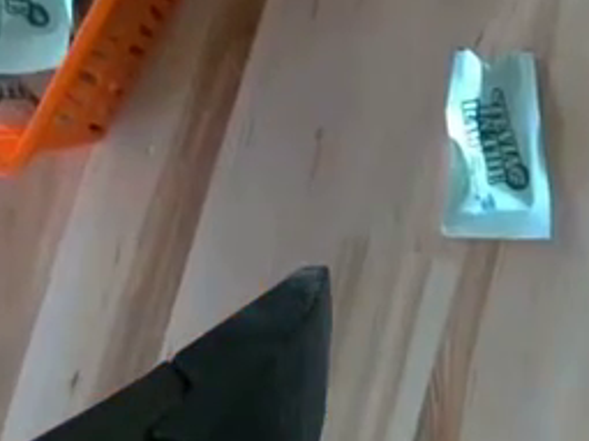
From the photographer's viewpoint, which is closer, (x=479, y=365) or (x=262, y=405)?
(x=262, y=405)

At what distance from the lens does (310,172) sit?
252 mm

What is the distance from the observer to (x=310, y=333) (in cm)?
9.9

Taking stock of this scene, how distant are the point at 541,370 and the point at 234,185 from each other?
4.63 inches

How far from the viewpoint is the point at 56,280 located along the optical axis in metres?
0.27

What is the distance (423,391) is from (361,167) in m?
0.08

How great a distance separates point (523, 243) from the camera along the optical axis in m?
0.23

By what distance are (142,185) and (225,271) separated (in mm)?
41

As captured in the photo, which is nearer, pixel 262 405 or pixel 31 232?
pixel 262 405

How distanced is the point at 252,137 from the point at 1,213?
0.09 meters

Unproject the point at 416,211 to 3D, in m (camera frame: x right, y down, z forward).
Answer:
(0.041, -0.003, 0.243)

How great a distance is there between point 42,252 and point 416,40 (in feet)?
0.48

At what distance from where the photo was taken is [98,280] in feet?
0.88

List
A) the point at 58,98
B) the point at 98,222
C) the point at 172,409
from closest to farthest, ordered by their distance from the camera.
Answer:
the point at 172,409, the point at 58,98, the point at 98,222

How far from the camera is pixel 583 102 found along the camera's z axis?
0.762 feet

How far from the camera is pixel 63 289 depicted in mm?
269

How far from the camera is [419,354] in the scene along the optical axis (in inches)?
9.48

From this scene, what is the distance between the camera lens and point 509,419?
0.23 m

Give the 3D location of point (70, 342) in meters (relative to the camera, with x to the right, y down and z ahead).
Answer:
(-0.074, 0.041, 0.268)

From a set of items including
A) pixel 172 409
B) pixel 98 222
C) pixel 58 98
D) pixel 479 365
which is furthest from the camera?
pixel 98 222

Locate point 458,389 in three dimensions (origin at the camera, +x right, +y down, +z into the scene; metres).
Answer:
(0.053, 0.054, 0.237)

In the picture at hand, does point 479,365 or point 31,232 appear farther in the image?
point 31,232

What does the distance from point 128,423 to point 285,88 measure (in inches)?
7.78
